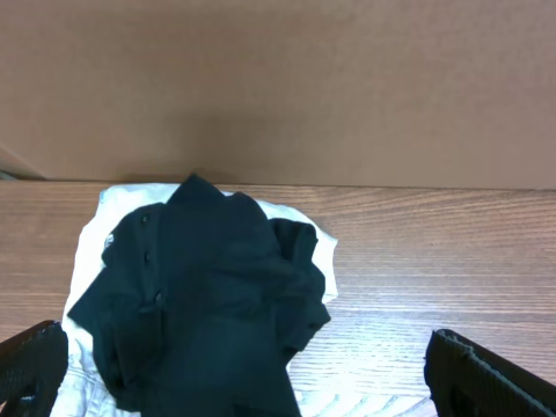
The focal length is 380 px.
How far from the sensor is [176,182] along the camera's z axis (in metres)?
0.51

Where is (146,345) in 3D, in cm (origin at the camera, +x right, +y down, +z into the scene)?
(-10.8, 11.3, 30.1)

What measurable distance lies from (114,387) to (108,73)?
0.870 feet

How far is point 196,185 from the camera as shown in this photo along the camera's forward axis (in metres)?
0.39

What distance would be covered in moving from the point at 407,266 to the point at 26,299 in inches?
18.69

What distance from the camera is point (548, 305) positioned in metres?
0.47

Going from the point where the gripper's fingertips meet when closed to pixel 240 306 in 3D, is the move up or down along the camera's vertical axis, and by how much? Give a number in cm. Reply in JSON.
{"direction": "down", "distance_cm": 4.9}

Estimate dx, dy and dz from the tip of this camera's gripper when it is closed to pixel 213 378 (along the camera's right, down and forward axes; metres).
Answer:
(-0.042, 0.098, 0.194)

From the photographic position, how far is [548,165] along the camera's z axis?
0.46 m

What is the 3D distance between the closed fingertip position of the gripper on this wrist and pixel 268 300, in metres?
0.24

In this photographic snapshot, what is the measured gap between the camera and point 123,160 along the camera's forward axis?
447mm

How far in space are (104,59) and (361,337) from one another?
1.263 ft

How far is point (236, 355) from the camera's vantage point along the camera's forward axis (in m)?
0.30

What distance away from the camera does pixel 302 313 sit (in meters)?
0.34

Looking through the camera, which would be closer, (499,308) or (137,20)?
(137,20)

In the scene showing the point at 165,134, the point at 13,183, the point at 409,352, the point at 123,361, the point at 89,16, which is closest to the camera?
the point at 89,16

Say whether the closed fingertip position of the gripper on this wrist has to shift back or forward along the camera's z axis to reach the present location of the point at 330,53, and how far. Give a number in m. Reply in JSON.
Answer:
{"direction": "forward", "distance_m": 0.186}

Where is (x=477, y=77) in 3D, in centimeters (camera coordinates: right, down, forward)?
(15.7, -10.4, 30.9)

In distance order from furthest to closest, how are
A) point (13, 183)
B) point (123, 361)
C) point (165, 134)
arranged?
1. point (13, 183)
2. point (165, 134)
3. point (123, 361)

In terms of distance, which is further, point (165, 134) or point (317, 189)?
point (317, 189)

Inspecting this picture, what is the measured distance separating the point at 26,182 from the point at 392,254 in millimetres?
513

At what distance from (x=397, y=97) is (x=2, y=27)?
0.31m

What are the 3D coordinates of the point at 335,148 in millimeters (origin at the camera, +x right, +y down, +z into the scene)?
(61, -65, 417)

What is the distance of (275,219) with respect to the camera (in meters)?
0.38

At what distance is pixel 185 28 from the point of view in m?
0.26

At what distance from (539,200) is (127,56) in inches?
21.00

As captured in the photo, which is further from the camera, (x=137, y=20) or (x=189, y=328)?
(x=189, y=328)
